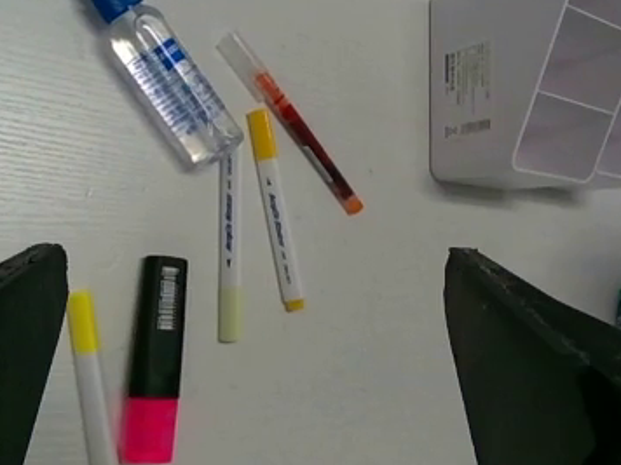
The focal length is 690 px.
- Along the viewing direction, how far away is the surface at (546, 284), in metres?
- Roughly 0.583 metres.
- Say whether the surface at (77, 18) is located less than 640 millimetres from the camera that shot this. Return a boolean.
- True
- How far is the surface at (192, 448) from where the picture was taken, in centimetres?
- Roughly 37.8 centimetres.
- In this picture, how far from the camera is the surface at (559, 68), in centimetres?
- Roughly 52.0 centimetres.
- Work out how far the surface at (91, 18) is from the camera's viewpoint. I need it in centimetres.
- Roughly 35.0 centimetres.
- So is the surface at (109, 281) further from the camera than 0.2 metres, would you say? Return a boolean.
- True
